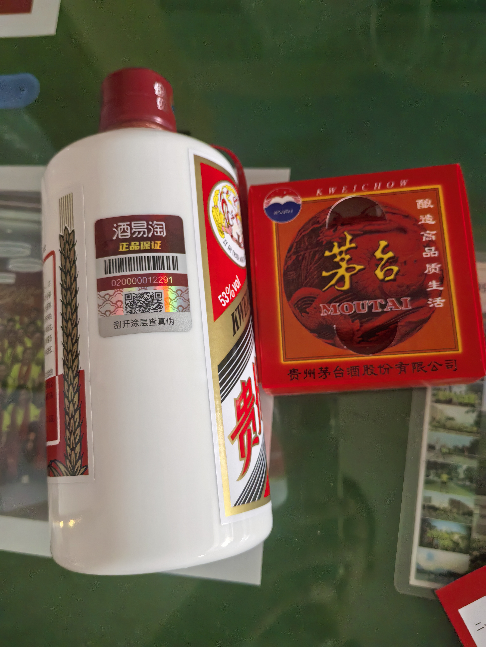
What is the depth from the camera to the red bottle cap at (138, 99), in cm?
21.6
